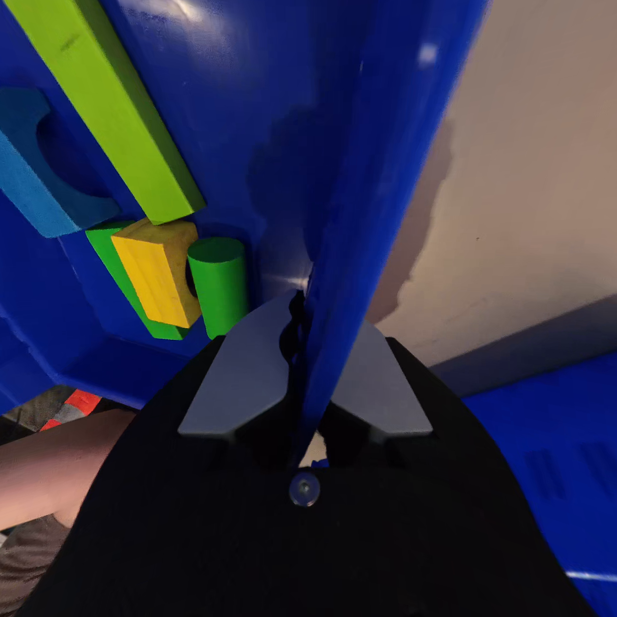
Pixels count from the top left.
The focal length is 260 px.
camera range gap the surface at [159, 386] over the surface at [91, 220] (inches): 2.8
depth of the surface at [219, 146] (inches): 4.8
camera-to-surface at [112, 97] distance (inches): 4.2
the surface at [48, 550] depth (inches): 13.1
depth at the surface at [285, 462] (inches): 3.5
